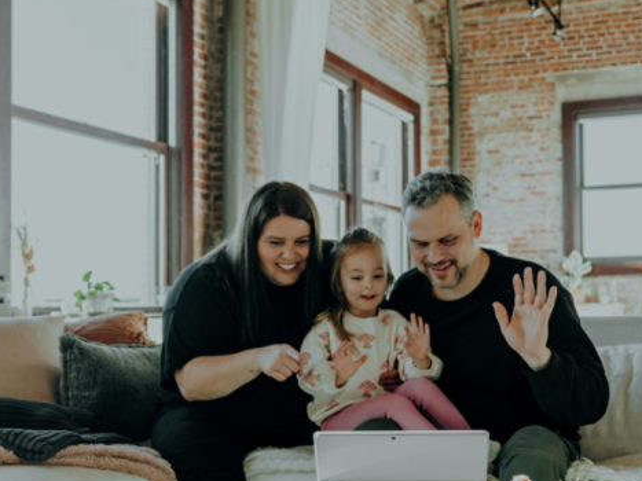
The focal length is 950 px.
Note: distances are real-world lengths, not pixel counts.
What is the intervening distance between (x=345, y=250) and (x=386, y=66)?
6.16 meters

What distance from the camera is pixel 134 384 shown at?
296 cm

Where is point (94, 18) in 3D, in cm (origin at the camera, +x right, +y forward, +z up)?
(-125, 523, 123)

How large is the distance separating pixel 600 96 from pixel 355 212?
284cm

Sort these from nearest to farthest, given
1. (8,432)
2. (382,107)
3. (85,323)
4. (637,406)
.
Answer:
(8,432) < (637,406) < (85,323) < (382,107)

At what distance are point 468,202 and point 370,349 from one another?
1.65 ft

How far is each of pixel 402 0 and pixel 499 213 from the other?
7.54ft

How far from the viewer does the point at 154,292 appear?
559 centimetres

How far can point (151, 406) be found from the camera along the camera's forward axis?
2980 millimetres

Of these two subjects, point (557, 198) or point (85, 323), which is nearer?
point (85, 323)

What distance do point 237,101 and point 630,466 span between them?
3856 millimetres

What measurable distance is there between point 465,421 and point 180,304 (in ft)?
2.80

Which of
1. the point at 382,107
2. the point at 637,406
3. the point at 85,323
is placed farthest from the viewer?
the point at 382,107

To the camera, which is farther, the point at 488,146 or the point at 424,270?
the point at 488,146

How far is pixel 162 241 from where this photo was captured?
5.66m

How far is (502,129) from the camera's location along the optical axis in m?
9.48

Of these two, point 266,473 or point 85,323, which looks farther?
point 85,323

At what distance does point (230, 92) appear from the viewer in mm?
5860

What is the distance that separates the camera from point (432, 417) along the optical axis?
2.54 meters

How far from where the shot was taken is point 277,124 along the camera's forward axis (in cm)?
560

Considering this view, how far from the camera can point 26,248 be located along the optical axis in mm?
4420

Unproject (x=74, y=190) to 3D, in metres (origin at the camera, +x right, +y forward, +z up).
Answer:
(-1.30, 5.01, 0.27)

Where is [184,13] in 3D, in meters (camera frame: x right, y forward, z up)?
(-0.83, 5.76, 1.38)
